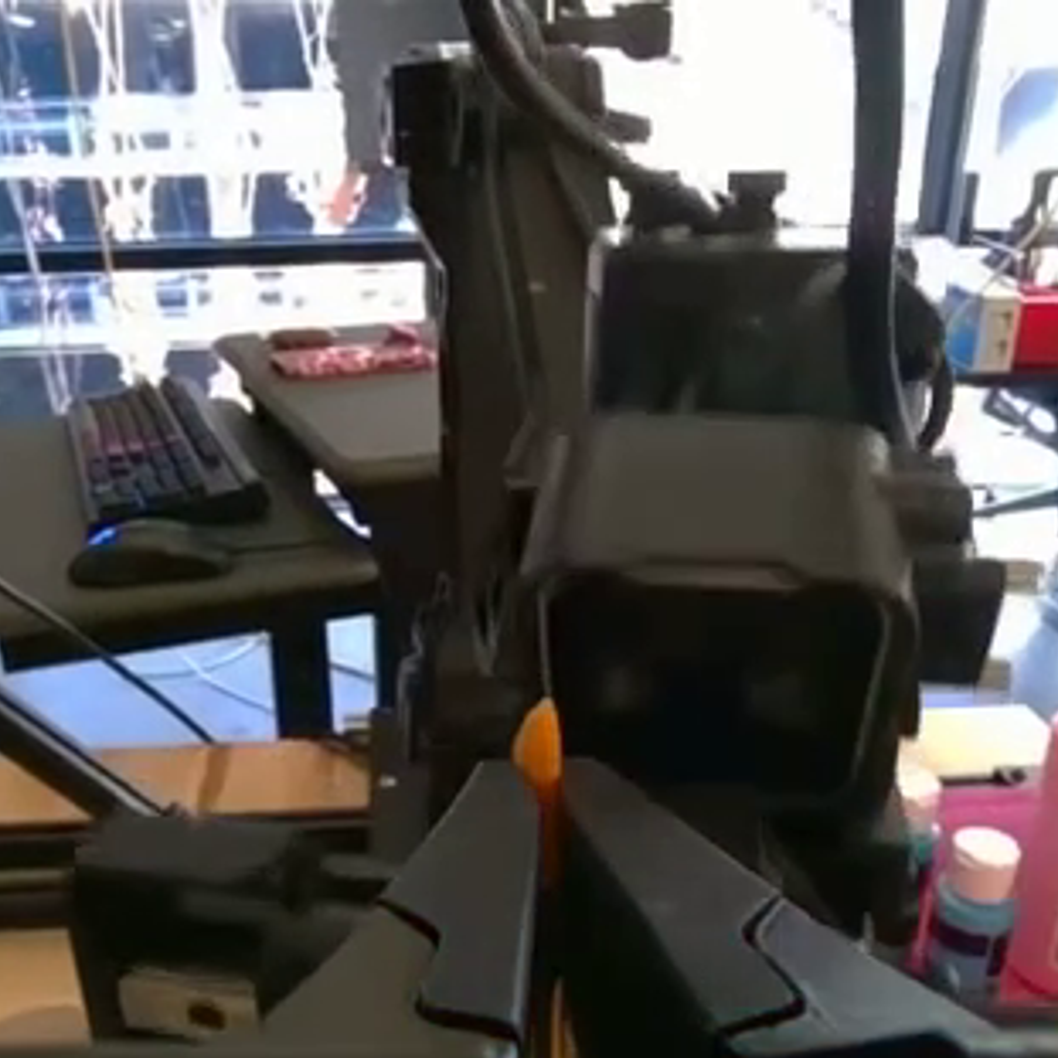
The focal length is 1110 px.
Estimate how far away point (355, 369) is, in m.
1.110
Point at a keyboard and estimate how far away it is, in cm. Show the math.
Pixel: (161, 460)
Edge pixels: (78, 466), (237, 446)
Size in the image = √((237 - 78)² + (466 - 446)²) = 160 px
True size ≈ 15.1 cm
Depth = focal length × true size / size in the image = 1110 × 15.1 / 160 = 104.8 cm
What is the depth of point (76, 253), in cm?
327.7
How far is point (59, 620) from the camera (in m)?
0.785
